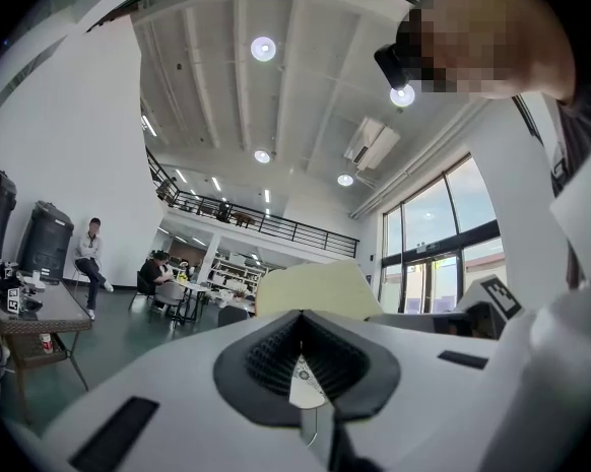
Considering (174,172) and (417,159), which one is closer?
(417,159)

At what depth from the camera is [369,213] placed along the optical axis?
18.762ft

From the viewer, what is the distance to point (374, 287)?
429.4 centimetres

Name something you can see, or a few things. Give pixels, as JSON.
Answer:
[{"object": "bread", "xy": [313, 287]}]

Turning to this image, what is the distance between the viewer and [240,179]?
604.3 cm

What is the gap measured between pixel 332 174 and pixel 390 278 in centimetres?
448.8

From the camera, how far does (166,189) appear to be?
4.890m

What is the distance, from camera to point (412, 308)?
2.928m

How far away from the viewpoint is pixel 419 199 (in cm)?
363.9

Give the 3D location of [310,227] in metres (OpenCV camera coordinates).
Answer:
(0.570, -0.316, 5.891)

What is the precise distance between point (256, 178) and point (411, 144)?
5746 mm

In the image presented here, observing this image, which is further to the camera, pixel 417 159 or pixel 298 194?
pixel 298 194

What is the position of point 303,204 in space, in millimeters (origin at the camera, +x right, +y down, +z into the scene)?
(318, -1319, 6302)

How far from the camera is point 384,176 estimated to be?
477.8cm

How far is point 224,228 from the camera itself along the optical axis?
5114 mm

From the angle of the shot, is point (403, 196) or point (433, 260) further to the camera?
point (403, 196)

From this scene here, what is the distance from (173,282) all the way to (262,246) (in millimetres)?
3349

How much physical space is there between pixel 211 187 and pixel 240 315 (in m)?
8.605
